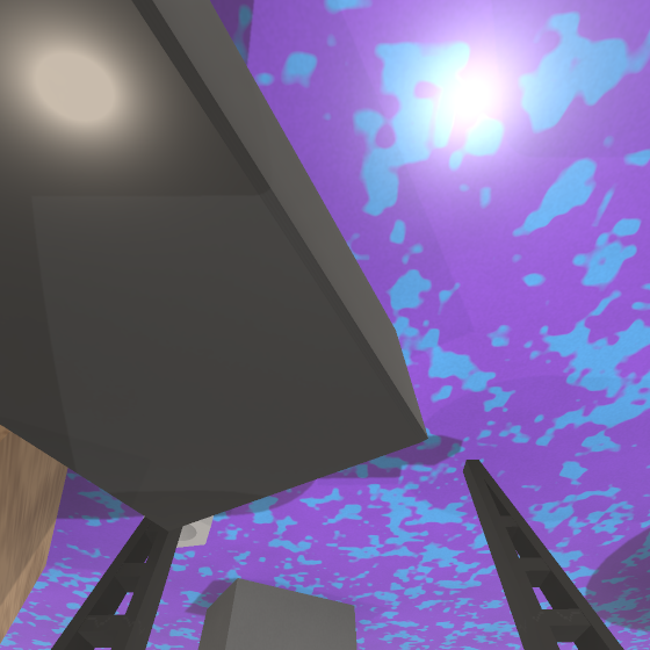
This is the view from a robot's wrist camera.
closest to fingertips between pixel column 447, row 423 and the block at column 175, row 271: Pixel column 447, row 423.
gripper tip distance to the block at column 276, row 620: 9 centimeters.
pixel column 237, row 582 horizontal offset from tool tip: 4 centimeters to the left.
